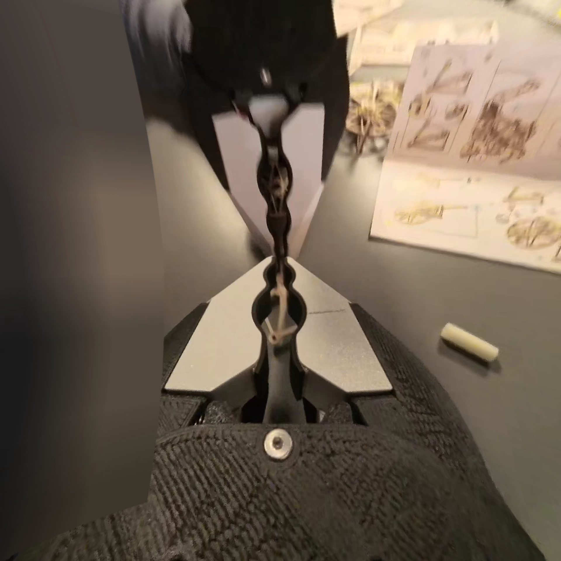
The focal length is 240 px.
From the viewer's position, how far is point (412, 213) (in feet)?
0.63

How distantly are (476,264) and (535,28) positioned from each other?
35.8 cm

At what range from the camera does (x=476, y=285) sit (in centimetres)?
16.3

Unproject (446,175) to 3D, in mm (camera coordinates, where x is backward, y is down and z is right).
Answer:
(-205, -91, 144)

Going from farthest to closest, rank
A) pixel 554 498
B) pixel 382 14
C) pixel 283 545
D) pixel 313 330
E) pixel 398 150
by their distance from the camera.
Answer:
pixel 382 14 > pixel 398 150 > pixel 554 498 > pixel 313 330 > pixel 283 545

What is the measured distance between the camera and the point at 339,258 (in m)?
0.18

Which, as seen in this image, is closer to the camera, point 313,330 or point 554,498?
point 313,330

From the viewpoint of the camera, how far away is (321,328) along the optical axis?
84 mm

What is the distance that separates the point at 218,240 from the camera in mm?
200

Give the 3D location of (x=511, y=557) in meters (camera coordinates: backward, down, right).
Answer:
(-0.038, 0.045, 0.038)

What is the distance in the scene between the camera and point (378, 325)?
0.282 feet

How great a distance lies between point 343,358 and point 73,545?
66 millimetres

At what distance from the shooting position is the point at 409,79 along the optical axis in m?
0.20

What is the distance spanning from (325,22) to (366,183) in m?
0.12

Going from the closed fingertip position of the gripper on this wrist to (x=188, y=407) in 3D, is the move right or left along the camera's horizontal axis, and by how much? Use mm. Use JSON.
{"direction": "left", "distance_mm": 23}

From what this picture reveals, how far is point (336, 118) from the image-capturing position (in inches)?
5.30

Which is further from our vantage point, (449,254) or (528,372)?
(449,254)

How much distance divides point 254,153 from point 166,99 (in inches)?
10.03

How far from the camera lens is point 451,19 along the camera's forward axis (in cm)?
31.1

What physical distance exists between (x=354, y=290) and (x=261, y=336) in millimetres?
107

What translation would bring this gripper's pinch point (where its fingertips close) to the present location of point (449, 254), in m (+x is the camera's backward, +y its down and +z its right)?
(-0.021, -0.006, 0.126)

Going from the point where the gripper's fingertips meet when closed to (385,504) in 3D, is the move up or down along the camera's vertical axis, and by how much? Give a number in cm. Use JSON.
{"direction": "down", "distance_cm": 5.4}

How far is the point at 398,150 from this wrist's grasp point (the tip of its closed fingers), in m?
0.16

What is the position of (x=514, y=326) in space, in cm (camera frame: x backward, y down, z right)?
(-14.9, 2.9, 14.9)

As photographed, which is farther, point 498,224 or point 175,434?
point 498,224

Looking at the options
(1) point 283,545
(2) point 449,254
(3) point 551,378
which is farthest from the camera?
(2) point 449,254

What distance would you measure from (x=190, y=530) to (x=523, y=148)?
29.8 cm
